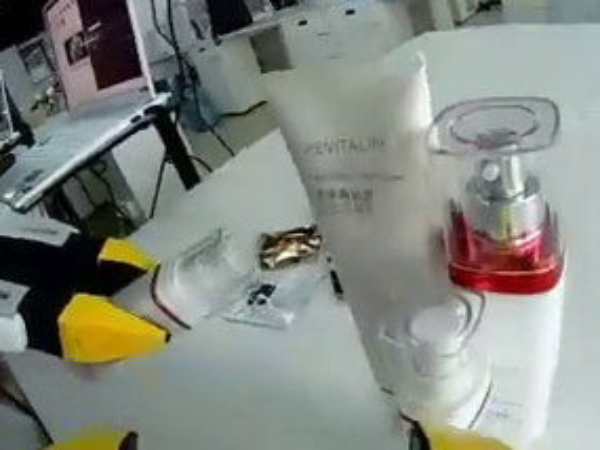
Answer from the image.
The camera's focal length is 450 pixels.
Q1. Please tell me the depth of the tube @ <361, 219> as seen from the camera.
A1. ~6.0 inches

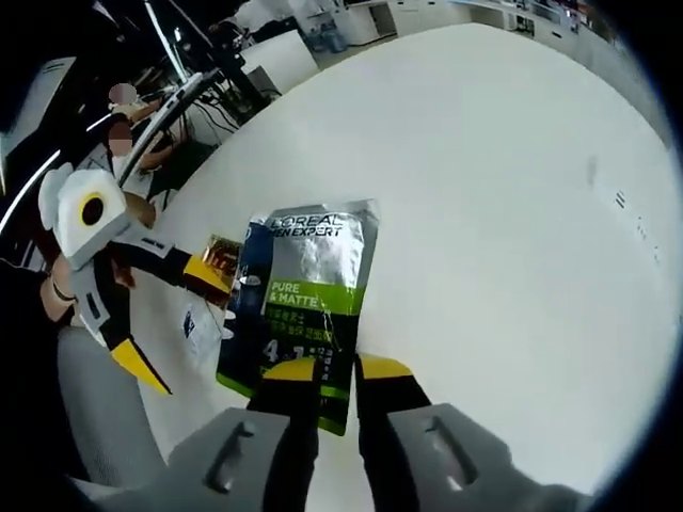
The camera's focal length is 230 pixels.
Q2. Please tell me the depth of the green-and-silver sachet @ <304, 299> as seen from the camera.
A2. ~5.7 inches

